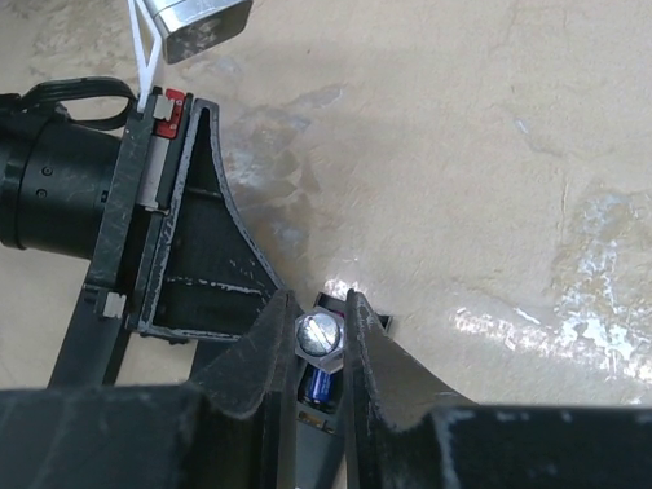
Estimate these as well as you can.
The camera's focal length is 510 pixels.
(1) Give me the depth of point (x=7, y=126).
Solution: That's 194 mm.
(2) Point (x=550, y=267) — depth?
Solution: Approximately 238 mm.
(3) Point (x=65, y=18) and point (x=604, y=375): distance?
Solution: It's about 447 mm.
(4) How far are point (x=550, y=267) and point (x=7, y=126) from each other?
Solution: That's roughly 239 mm.
